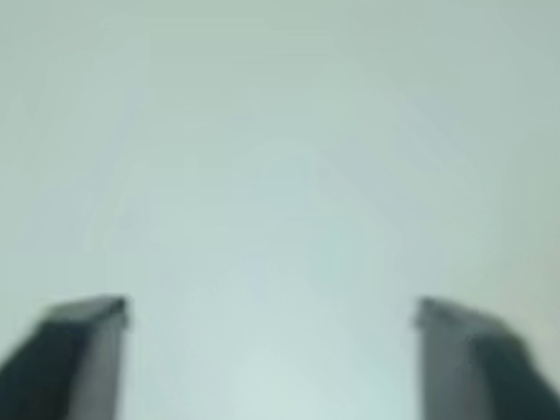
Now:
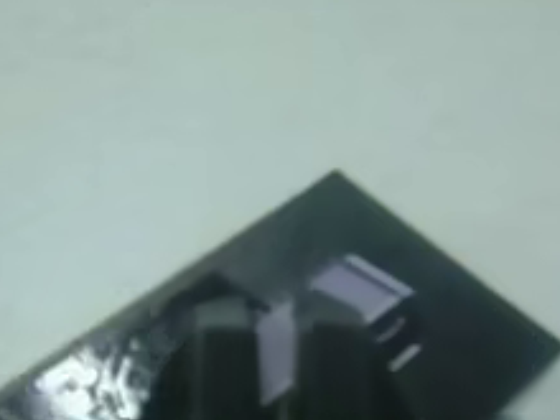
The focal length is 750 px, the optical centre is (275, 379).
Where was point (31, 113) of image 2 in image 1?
[505, 48]
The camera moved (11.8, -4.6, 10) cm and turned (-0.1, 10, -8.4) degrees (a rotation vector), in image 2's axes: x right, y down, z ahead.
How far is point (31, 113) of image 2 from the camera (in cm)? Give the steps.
In image 1: (505, 48)
Lens distortion: small
With the camera's turn undone = (505, 48) rotated by (0.1, -10, 8.4) degrees = (412, 87)
Shift in x = 412 − 31 = 381 px
Pixels from centre = 412 − 275 = 137 px
Depth = (focal length × move right − pixels from centre × move ahead) / shift = (750 × 11.8 − 137 × 10) / 381 = (8850 − 1370) / 381 = 7480 / 381 = 19.6 cm
